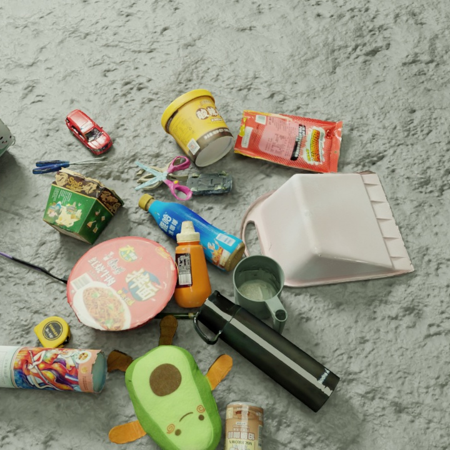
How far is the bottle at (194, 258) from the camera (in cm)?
100.1
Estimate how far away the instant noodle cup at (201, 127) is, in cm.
113.8
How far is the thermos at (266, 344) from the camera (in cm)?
92.6
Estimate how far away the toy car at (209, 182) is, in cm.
112.1
